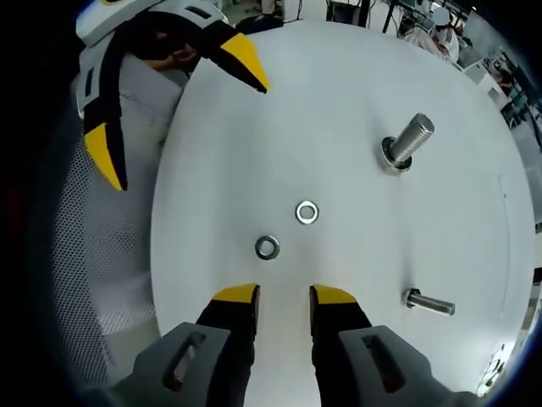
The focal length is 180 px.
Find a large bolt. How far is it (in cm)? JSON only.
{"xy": [398, 150], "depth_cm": 11.9}
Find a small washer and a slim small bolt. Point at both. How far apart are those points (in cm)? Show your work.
Small washer: pixel (306, 203), depth ≈ 14.3 cm
Slim small bolt: pixel (412, 297), depth ≈ 10.7 cm
Offset across the image ≈ 12.3 cm
Depth offset = 14.3 - 10.7 = 3.6 cm
Total distance = sqrt(offset across the image^2 + depth offset^2) = sqrt(12.3^2 + 3.6^2) = 12.8 cm
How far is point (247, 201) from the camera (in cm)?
14.7
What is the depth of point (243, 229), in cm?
14.2
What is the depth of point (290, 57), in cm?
19.4
